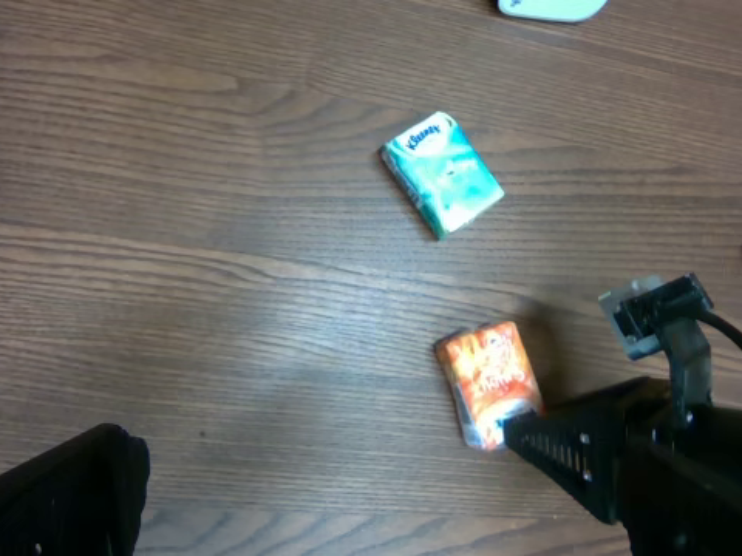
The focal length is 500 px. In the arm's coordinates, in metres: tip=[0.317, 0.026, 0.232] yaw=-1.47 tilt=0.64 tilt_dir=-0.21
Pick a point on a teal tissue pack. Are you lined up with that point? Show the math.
Teal tissue pack: pixel (432, 159)
Spot straight below the gripper: (293, 384)
Offset right in the image ≈ 0.085 m
Offset up in the image ≈ 0.150 m
Image right, in the arm's axes = (cos(yaw), sin(yaw)) = (cos(-1.47), sin(-1.47)) = (0.101, -0.995)
Image up, in the arm's axes = (-sin(yaw), cos(yaw)) = (0.995, 0.101)
Move = offset right · image right + offset up · image up = 0.085 · (0.101, -0.995) + 0.150 · (0.995, 0.101) = (0.158, -0.069) m
Goal = tip + move = (0.317, 0.026) + (0.158, -0.069) = (0.475, -0.043) m
Length of the move = √(0.158² + (-0.069)²) = 0.172 m
Lined up (within 0.02 m)? 0.172 ≥ 0.02, so no
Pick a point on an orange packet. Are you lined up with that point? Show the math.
Orange packet: pixel (484, 360)
Spot straight below the gripper: (293, 384)
Offset right in the image ≈ 0.120 m
Offset up in the image ≈ 0.017 m
Image right, in the arm's axes = (cos(yaw), sin(yaw)) = (cos(-1.47), sin(-1.47)) = (0.101, -0.995)
Image up, in the arm's axes = (-sin(yaw), cos(yaw)) = (0.995, 0.101)
Move = offset right · image right + offset up · image up = 0.120 · (0.101, -0.995) + 0.017 · (0.995, 0.101) = (0.029, -0.118) m
Goal = tip + move = (0.317, 0.026) + (0.029, -0.118) = (0.346, -0.092) m
Length of the move = √(0.029² + (-0.118)²) = 0.122 m
Lined up (within 0.02 m)? 0.122 ≥ 0.02, so no
